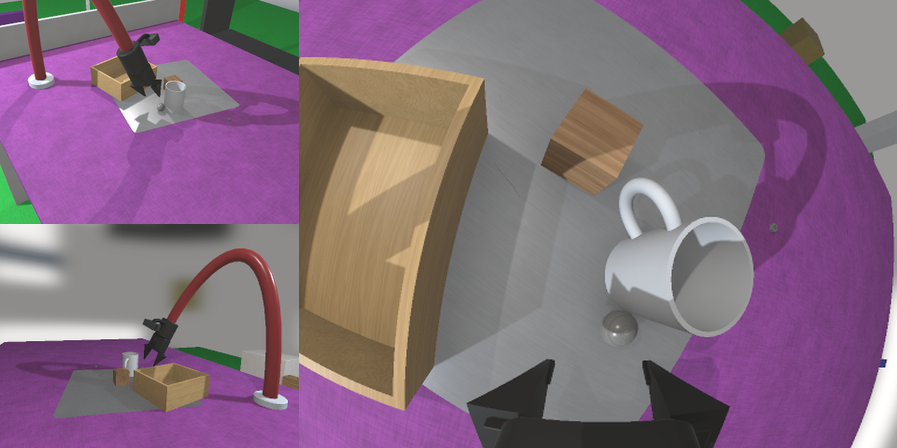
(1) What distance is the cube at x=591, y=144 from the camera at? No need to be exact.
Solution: Roughly 7 inches from the viewpoint.
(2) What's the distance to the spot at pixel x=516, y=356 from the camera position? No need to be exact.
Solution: The depth is 7 inches.
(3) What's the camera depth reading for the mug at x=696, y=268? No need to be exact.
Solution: 8 inches or so.
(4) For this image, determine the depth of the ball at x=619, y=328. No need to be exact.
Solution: 7 inches.
